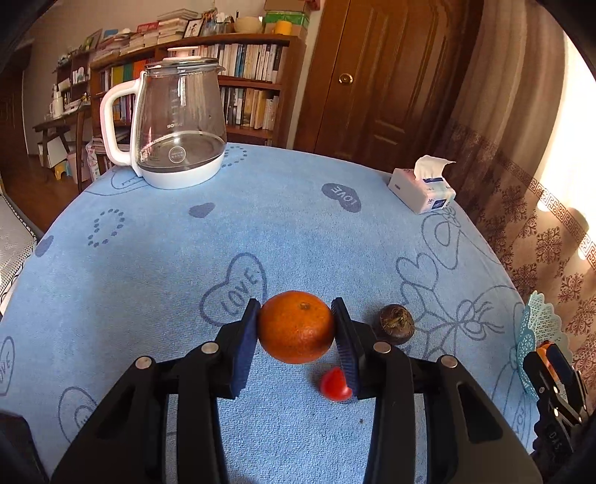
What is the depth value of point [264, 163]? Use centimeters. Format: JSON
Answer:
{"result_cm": 39}
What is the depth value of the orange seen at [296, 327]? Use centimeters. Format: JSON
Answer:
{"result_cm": 10}
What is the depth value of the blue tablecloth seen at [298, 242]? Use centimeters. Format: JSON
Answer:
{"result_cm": 26}
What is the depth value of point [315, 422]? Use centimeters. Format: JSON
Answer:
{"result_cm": 13}
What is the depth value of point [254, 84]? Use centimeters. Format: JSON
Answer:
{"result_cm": 90}
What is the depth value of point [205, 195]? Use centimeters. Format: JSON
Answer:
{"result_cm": 29}
